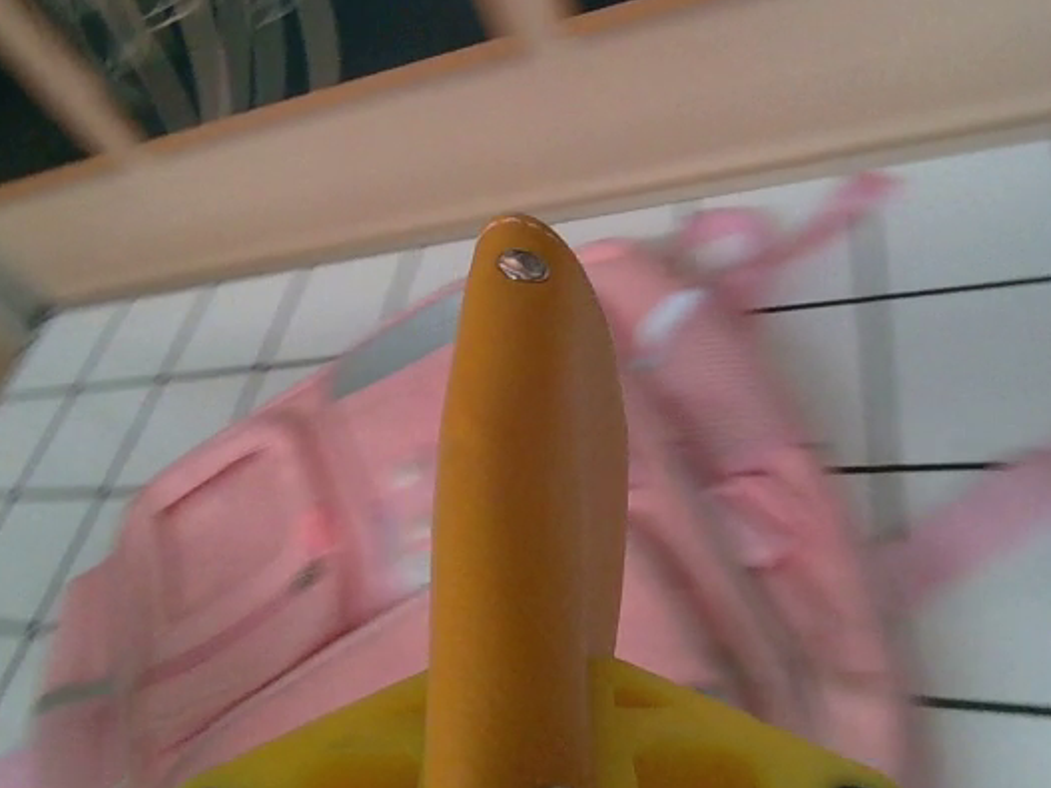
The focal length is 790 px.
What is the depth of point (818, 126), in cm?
47.3
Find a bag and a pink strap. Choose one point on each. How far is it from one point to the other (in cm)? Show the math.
Bag: at (258, 601), depth ≈ 36.6 cm
Pink strap: at (1016, 497), depth ≈ 31.6 cm
Difference across the image ≈ 32.6 cm
Depth difference = 36.6 - 31.6 = 5.0 cm
Straight-line distance = √(difference across the image² + depth difference²) = √(32.6² + 5.0²) = 33.0 cm
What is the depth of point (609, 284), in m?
0.40
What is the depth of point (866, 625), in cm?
25.8
